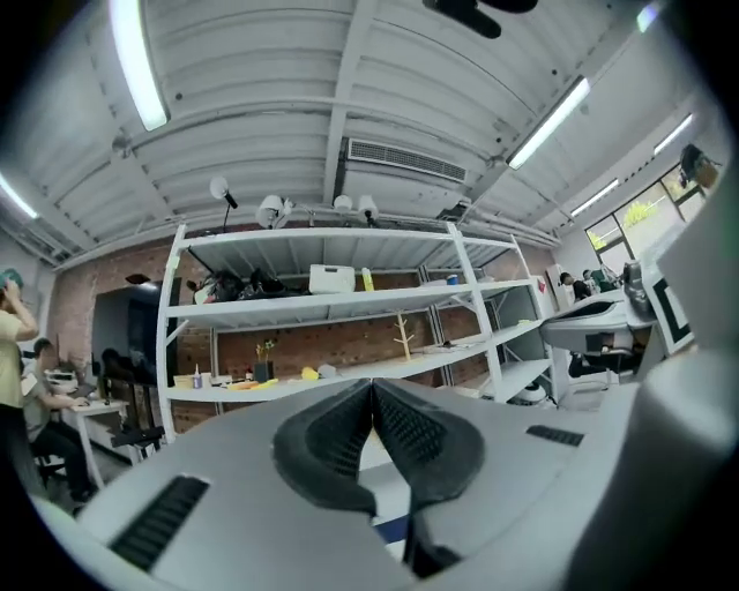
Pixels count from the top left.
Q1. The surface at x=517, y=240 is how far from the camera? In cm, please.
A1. 278.1 cm

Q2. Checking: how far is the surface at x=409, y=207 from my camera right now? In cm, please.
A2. 179.3 cm

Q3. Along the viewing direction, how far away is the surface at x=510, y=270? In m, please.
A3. 2.178 m

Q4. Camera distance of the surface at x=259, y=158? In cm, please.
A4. 118.8 cm

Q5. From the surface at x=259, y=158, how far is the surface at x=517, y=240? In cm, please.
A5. 428.0 cm

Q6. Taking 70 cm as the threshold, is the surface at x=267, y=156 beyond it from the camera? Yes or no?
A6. Yes

